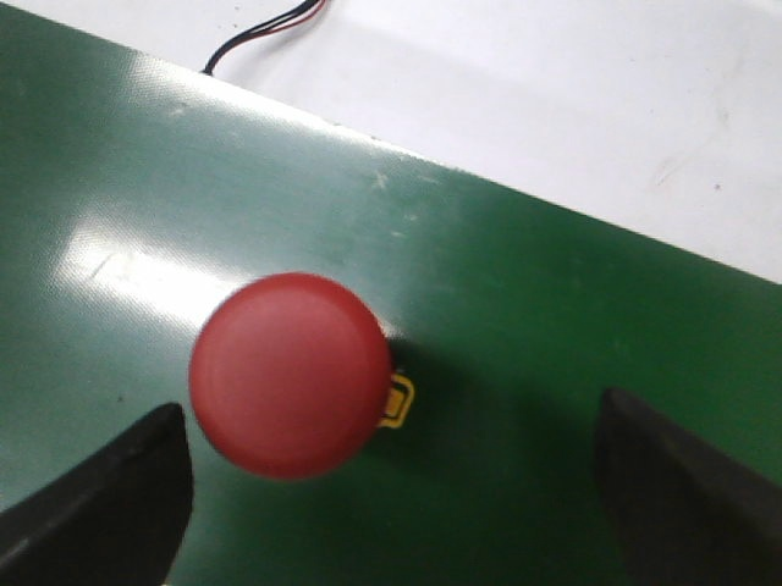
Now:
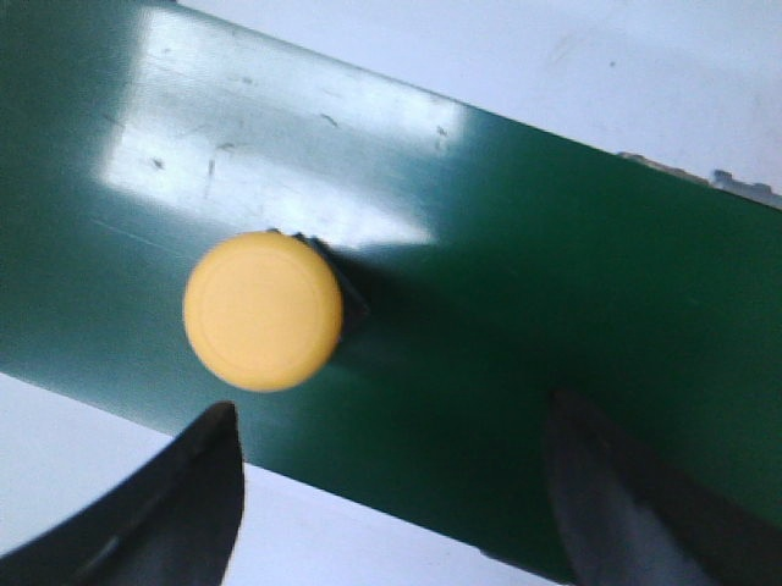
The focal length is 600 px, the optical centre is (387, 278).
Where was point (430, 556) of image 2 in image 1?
out of view
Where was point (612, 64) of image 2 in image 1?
[717, 186]
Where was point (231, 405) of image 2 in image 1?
on the gripper
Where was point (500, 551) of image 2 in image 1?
out of view
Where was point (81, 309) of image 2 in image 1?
hidden
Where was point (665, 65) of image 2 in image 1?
[768, 190]
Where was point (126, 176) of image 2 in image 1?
hidden
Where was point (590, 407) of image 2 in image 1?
on the gripper
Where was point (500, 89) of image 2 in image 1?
[606, 208]
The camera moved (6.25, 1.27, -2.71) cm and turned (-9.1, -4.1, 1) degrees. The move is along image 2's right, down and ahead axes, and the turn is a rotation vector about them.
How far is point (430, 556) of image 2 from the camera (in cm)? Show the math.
Match in image 1: out of view, so can't triangulate
Estimated depth ≈ 28.7 cm
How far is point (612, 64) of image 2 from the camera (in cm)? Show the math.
Match in image 1: (717, 186)
Lens distortion: small
With the camera's turn undone = (717, 186) rotated by (9.1, 4.1, -1) degrees = (788, 72)
Parallax in x = 788 - 612 = 176 px
Pixels from centre = 788 - 387 = 401 px
Depth = (focal length * move right - pixels from centre * move ahead) / parallax = (600 * 6.25 - 401 * (-2.71)) / 176 = (3750 - (-1086.71)) / 176 = 4836.71 / 176 = 27.5 cm
